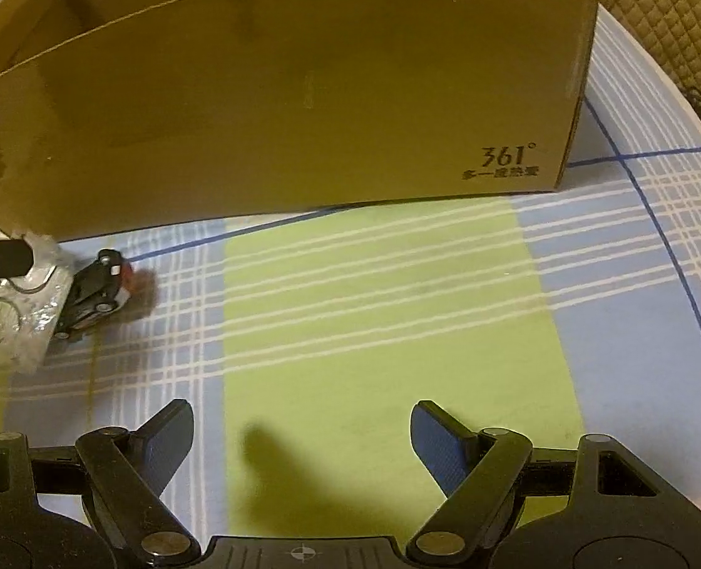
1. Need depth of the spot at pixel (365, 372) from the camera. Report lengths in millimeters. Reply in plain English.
The spot at pixel (365, 372) lies at roughly 192 millimeters from the camera.
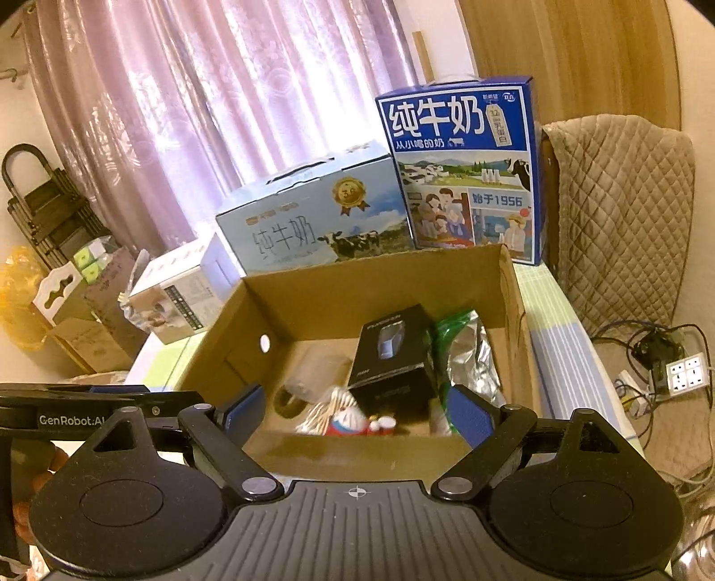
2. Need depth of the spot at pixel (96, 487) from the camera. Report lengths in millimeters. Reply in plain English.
The spot at pixel (96, 487) lies at roughly 44 millimeters from the camera.
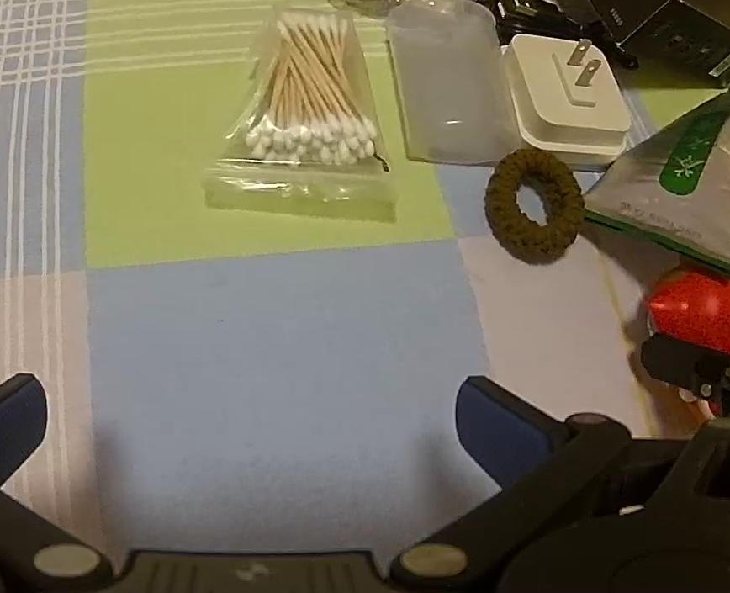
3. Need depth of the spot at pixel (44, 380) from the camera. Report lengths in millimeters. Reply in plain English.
The spot at pixel (44, 380) lies at roughly 198 millimeters from the camera.
